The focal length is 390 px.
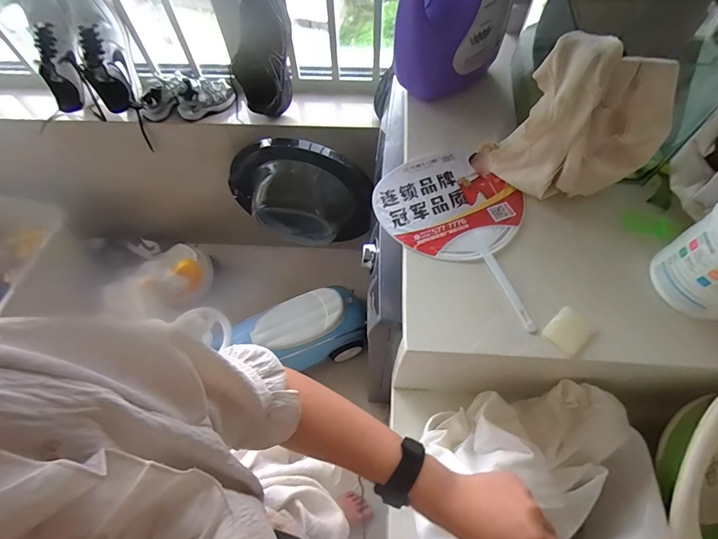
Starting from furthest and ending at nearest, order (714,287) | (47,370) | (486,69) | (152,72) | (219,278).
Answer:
(219,278) > (152,72) > (486,69) > (714,287) > (47,370)

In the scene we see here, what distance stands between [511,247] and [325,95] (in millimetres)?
745

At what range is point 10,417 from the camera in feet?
0.51

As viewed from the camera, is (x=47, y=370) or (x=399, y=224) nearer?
(x=47, y=370)

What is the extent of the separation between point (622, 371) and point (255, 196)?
3.015ft

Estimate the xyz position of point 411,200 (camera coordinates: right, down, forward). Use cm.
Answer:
(7.8, -10.1, 56.9)

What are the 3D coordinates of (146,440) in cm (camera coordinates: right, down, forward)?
(-11.8, 9.5, 21.3)

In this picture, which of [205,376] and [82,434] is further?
[205,376]

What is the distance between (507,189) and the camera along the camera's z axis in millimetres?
574

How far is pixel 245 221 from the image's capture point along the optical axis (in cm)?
148.2

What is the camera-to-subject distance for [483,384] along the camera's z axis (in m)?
0.60

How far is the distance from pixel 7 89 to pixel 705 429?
1.65 m

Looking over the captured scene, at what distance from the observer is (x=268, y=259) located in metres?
1.67

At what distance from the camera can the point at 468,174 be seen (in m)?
0.59

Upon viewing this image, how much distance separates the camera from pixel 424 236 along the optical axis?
0.54 meters

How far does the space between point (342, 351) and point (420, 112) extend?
75.6 cm

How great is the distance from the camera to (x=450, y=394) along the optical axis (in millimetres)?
637

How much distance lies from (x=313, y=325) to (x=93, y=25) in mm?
859

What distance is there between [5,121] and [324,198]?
957mm

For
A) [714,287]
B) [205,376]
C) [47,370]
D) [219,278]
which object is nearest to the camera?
[47,370]

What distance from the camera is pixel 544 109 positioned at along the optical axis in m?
0.47

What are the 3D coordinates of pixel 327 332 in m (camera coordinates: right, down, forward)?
(-0.092, 0.182, 1.124)

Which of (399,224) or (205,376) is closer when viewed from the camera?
(205,376)
